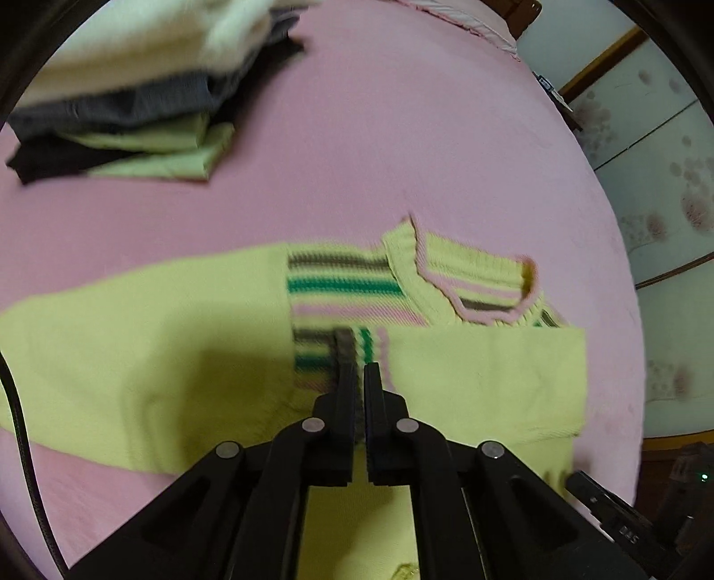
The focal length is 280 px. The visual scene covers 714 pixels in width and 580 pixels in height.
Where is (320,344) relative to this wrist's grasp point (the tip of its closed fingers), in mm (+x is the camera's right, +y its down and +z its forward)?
(-18, -12, 20)

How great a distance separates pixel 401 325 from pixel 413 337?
0.036ft

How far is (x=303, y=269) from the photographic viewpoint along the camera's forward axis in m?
0.16

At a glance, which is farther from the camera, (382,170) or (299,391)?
(382,170)

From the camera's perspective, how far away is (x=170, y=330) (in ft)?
0.41

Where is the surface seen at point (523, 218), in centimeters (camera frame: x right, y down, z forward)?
(20.5, -10.0, 28.0)

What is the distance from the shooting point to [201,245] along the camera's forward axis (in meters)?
0.16

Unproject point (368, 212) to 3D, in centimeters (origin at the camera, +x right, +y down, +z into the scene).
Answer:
(1.1, -6.8, 20.3)

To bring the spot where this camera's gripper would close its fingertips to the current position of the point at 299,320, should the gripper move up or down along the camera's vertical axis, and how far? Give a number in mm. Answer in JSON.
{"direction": "up", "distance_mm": 24}

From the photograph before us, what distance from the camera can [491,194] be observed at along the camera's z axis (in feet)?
0.88

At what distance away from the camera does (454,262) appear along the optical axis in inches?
8.15

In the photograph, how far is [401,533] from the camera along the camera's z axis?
0.14 metres

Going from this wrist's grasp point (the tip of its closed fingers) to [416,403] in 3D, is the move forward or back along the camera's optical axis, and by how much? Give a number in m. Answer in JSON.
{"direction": "forward", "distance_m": 0.028}

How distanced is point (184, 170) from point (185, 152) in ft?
0.05

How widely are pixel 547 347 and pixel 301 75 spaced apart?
1.268ft

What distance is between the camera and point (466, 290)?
20.4 cm

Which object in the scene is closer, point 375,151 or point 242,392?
point 242,392

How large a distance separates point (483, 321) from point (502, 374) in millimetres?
45

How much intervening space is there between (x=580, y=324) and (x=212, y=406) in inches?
15.84

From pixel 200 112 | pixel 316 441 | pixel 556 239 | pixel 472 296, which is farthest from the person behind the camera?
pixel 556 239

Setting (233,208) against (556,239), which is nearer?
(233,208)

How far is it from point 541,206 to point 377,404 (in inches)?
14.96

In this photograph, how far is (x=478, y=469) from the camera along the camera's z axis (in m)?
0.06

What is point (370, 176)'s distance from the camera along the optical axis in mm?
214

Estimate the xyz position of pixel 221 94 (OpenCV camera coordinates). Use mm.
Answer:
(-87, -137, 130)

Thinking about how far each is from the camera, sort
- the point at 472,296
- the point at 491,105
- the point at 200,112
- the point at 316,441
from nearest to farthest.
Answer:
the point at 316,441 → the point at 200,112 → the point at 472,296 → the point at 491,105

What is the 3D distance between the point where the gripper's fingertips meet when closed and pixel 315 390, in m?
0.03
